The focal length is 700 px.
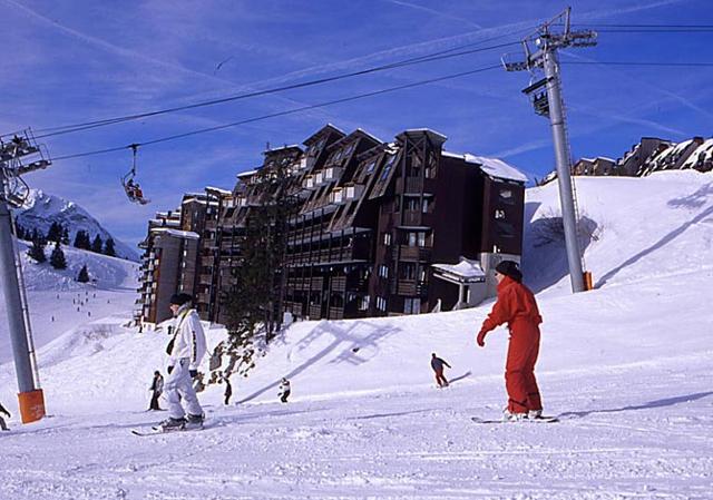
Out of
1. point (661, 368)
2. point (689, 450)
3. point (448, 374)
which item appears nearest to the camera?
point (689, 450)

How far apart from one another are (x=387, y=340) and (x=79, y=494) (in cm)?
2939

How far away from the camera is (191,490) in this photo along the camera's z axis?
5219mm

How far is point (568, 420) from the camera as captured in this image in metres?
8.07

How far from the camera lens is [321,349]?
121ft

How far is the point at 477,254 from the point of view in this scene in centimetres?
4853

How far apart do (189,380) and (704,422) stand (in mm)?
6013

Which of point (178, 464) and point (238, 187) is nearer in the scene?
point (178, 464)

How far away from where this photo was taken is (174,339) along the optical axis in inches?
345

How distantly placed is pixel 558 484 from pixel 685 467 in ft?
3.95

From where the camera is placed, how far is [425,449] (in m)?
6.59

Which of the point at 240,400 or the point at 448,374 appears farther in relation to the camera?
the point at 240,400

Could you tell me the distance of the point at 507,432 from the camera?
727cm

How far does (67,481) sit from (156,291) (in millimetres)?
76597

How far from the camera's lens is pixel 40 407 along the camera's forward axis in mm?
21438

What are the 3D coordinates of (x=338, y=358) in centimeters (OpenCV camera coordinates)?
(-90, 531, 3441)

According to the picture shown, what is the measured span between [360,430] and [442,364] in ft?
51.5

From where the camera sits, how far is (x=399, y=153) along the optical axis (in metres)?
47.1

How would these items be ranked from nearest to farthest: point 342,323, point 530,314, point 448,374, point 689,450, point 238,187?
point 689,450 < point 530,314 < point 448,374 < point 342,323 < point 238,187

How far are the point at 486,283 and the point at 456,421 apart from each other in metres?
38.0

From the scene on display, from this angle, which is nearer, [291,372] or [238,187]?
[291,372]

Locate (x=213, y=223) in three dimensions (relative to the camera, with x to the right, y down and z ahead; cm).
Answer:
(-1585, -296, 7756)

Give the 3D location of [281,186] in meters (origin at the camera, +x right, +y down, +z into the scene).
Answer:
(-5.41, -4.56, 50.34)
